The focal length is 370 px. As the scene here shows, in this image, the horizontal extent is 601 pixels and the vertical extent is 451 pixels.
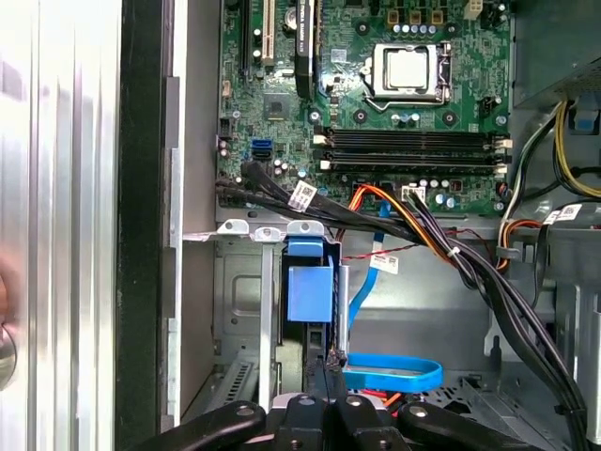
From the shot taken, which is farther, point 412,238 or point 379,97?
point 379,97

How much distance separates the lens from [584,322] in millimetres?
221

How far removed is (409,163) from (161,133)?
205 millimetres

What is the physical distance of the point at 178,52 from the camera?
0.165m

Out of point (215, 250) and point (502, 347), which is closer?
point (502, 347)

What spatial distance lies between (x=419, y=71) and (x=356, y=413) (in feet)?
0.940

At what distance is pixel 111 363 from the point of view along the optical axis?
342 mm

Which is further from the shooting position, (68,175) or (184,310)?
(68,175)

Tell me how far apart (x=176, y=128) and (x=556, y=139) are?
0.288 metres

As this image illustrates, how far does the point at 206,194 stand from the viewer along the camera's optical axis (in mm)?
287

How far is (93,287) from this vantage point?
1.120ft

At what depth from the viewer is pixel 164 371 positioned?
166 millimetres

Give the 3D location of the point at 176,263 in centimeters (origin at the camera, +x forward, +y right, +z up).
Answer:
(16.7, -5.5, -1.5)

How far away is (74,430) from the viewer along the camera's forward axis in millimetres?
345

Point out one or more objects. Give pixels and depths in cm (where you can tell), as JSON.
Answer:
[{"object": "blue flat cable", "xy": [394, 373]}, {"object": "disk", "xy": [310, 292], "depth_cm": 17.6}]

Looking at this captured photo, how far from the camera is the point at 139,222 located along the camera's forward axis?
16.0cm

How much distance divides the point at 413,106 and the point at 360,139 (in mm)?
55

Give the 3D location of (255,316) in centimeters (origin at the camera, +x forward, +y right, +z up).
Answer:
(33.1, -3.9, -7.6)
